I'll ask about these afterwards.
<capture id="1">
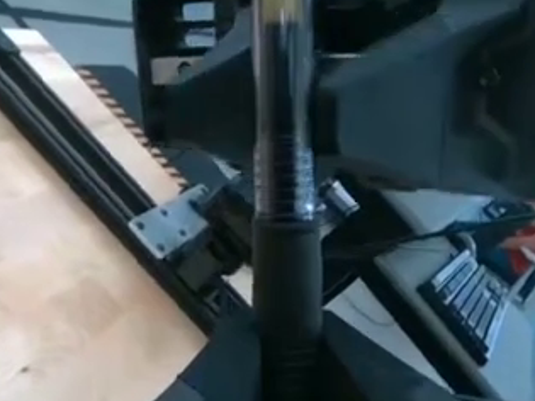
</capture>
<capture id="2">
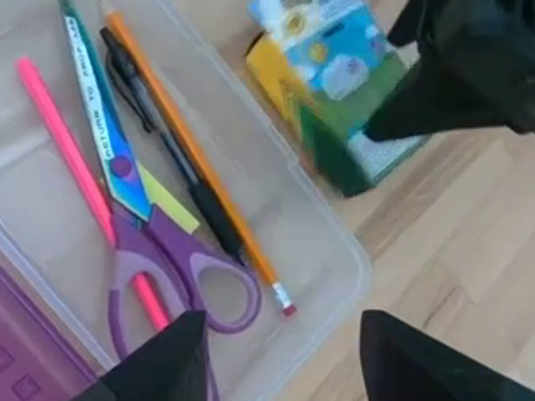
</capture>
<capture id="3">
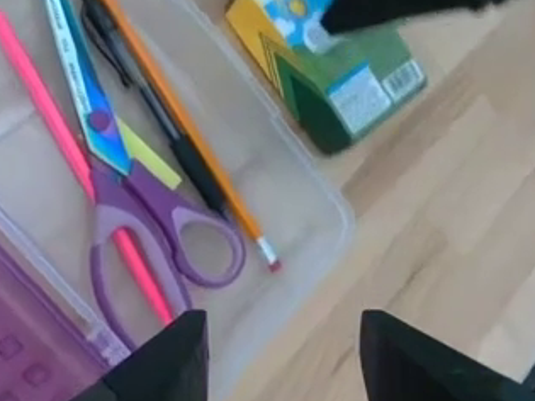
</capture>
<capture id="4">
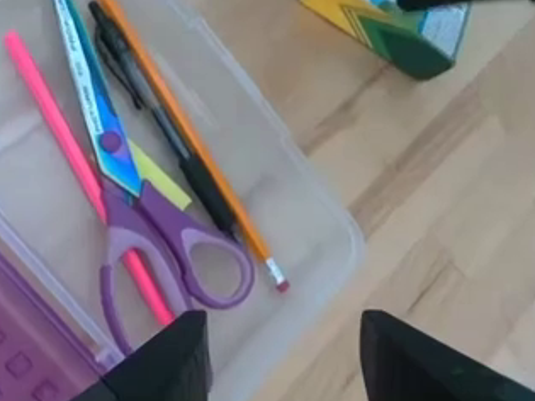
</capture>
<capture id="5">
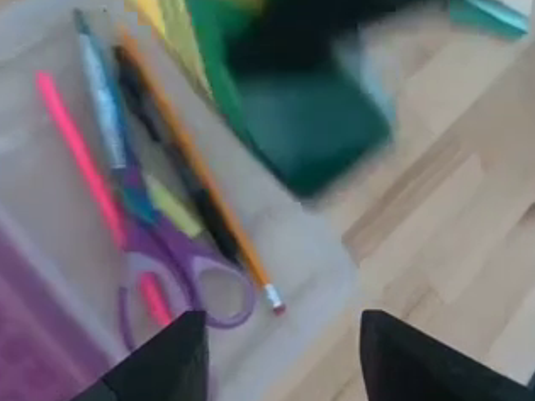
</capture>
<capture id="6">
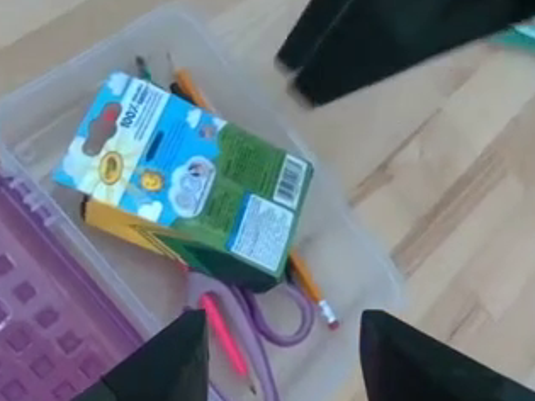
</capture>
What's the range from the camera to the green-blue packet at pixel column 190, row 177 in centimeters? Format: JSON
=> {"value_cm": 26.5}
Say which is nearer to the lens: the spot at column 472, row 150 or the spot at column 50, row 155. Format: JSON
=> {"value": "spot at column 50, row 155"}
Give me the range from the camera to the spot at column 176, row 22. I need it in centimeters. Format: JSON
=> {"value_cm": 32.3}
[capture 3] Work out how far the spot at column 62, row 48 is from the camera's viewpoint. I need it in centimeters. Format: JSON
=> {"value_cm": 24.6}
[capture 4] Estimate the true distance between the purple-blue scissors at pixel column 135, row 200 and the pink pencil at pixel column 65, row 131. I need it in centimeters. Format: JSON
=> {"value_cm": 4.5}
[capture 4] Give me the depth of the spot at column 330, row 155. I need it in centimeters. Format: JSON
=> {"value_cm": 32.4}
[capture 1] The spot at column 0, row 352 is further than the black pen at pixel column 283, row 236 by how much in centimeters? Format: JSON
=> {"value_cm": 28.1}
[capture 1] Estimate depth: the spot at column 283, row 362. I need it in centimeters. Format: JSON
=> {"value_cm": 8.9}
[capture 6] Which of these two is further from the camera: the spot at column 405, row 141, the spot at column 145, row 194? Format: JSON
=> {"value": "spot at column 405, row 141"}
